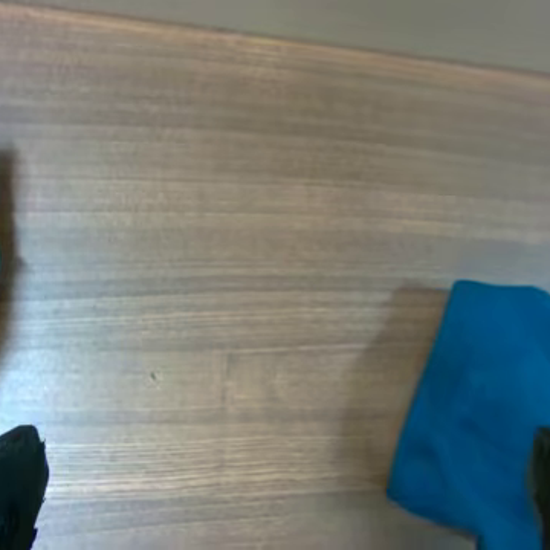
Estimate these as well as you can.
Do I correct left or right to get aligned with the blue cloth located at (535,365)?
Right, that's it.

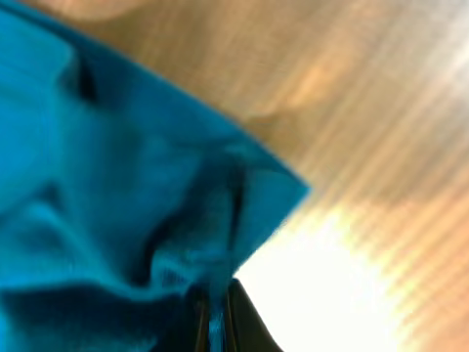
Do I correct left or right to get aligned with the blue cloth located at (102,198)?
Left, that's it.

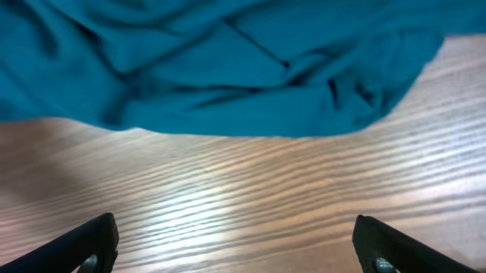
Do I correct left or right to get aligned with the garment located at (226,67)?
Left, that's it.

